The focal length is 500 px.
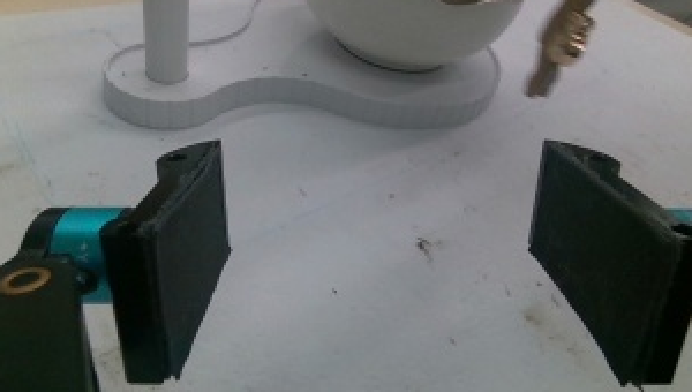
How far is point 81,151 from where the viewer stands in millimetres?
212

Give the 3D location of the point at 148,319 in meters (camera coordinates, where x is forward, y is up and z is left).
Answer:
(0.078, -0.019, 0.031)

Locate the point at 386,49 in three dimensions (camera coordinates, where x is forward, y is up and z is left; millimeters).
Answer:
(269, 80, -22)

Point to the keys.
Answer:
(568, 8)

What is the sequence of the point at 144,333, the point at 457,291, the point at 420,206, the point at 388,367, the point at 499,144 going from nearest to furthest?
the point at 144,333 → the point at 388,367 → the point at 457,291 → the point at 420,206 → the point at 499,144

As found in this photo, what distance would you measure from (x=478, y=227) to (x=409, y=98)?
0.09 metres

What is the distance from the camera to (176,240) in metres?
0.08

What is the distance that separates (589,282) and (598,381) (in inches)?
4.65

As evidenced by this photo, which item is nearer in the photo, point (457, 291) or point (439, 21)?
point (457, 291)

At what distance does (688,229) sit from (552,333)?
0.453ft

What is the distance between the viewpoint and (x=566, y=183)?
0.10 metres

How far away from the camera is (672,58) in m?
0.46

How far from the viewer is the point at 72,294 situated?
67 mm

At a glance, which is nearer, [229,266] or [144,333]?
[144,333]

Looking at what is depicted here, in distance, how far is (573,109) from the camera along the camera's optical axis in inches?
13.43

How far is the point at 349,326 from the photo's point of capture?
18.1 centimetres

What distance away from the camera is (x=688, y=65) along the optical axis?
455mm

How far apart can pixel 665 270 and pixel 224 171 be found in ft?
0.60
